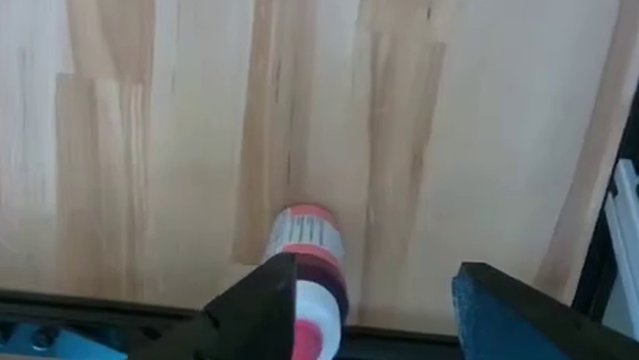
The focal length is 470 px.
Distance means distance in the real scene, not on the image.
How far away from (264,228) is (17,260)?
0.428ft

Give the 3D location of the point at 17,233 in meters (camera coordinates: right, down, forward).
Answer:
(-0.156, 0.028, 0.244)

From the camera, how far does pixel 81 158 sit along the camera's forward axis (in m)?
0.236

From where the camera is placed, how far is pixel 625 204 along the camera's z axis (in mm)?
229

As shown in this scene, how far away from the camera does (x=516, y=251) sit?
26.0cm

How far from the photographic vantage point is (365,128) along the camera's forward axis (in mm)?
241

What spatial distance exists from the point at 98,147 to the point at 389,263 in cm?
16.5

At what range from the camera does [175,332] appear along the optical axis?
67 mm

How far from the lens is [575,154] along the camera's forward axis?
24.6 cm

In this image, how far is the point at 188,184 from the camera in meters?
0.242

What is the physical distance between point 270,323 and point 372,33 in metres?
0.184

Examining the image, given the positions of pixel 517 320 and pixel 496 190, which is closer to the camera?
pixel 517 320

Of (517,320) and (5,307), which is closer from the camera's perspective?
(517,320)

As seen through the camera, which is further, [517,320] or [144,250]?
[144,250]

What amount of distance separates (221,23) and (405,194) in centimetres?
12.7

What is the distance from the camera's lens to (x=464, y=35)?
23.0 cm

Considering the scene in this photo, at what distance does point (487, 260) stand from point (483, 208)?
32 millimetres

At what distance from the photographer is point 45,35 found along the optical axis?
22.0cm

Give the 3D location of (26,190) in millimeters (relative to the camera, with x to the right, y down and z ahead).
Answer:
(-147, 5, 239)

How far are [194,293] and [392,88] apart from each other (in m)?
0.154

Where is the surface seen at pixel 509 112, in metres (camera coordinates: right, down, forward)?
(0.099, -0.035, 0.240)
